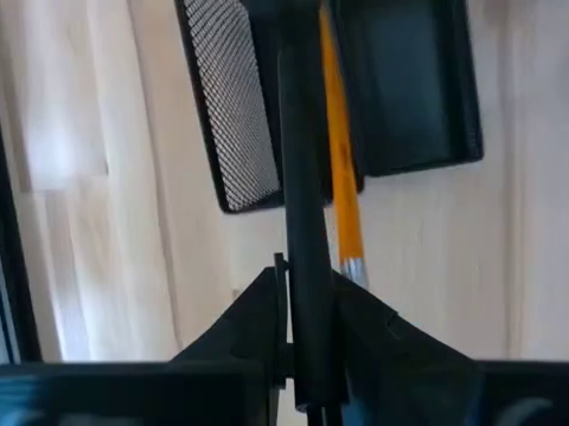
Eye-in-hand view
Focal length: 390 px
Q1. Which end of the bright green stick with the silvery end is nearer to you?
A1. That stick is orange, not green.

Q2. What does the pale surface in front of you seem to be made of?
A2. Wood, or a wood-look material.

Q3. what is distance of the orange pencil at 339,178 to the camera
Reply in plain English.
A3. The range from the camera to the orange pencil at 339,178 is 5.1 inches.

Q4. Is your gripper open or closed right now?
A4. Closed, around a long dark object.

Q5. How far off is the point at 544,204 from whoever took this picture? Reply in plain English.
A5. Seen from the camera, the point at 544,204 lies at a depth of 8.2 inches.

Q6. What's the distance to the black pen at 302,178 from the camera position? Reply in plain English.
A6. Seen from the camera, the black pen at 302,178 lies at a depth of 3.9 inches.

